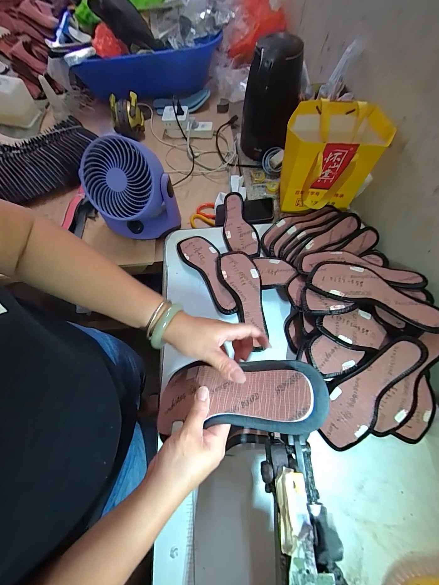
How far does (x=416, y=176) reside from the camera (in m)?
0.48

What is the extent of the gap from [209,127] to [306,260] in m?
0.66

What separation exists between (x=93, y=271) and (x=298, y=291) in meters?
0.36

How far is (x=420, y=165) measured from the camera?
1.515 ft

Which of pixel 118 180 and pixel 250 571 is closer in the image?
pixel 250 571

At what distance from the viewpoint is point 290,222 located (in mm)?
572

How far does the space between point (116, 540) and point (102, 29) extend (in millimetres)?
1186

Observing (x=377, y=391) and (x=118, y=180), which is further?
(x=118, y=180)

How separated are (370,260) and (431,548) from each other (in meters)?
0.48

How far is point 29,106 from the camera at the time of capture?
84.7cm

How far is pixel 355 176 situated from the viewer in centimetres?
55.1

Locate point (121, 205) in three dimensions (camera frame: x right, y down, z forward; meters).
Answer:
(-0.229, -0.205, 0.547)

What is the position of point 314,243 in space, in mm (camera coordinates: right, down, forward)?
(212, -111, 523)

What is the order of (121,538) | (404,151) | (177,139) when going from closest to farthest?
1. (121,538)
2. (404,151)
3. (177,139)

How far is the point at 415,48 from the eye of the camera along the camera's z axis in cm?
48.0

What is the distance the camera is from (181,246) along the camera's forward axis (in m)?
0.58

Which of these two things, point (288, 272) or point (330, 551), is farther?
point (288, 272)

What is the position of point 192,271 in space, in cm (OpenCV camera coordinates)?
(-6.7, -5.0, 56.7)

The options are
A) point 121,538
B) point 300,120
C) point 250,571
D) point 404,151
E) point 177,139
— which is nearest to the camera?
point 121,538

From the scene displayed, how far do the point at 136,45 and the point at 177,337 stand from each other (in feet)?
3.29

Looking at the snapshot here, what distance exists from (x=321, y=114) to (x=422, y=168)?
0.26 meters

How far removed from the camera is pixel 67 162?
2.284 ft

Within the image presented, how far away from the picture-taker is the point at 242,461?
0.41 meters
